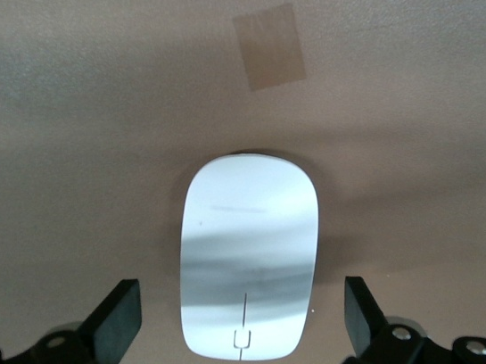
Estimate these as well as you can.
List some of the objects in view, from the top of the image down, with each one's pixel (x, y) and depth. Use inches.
brown tape piece: [270, 48], 5.6 in
white computer mouse: [250, 228], 5.9 in

